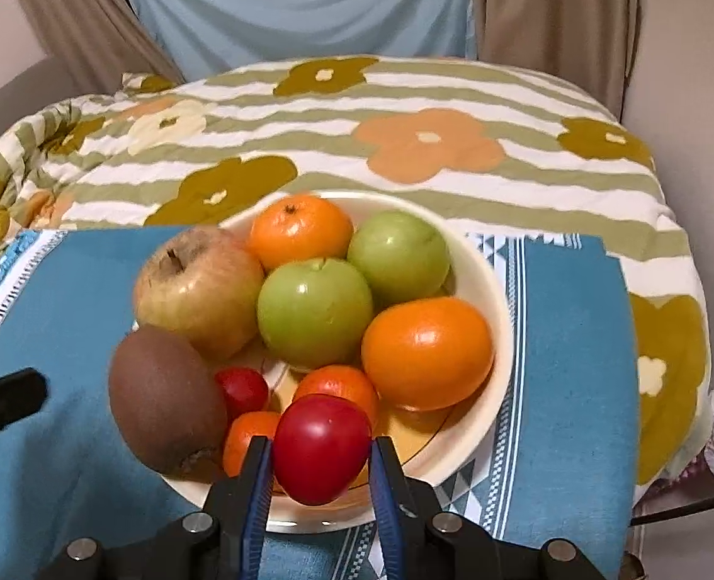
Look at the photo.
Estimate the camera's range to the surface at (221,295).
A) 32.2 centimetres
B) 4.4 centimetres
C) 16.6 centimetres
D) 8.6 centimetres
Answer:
C) 16.6 centimetres
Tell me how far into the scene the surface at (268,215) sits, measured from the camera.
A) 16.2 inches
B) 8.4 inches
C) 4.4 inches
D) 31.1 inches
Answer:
B) 8.4 inches
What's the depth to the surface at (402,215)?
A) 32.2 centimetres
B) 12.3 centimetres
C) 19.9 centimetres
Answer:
C) 19.9 centimetres
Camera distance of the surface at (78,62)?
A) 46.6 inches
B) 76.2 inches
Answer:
A) 46.6 inches
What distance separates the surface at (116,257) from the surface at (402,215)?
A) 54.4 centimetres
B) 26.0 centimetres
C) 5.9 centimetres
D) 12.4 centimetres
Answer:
B) 26.0 centimetres
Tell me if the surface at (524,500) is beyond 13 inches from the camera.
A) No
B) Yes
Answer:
A) No
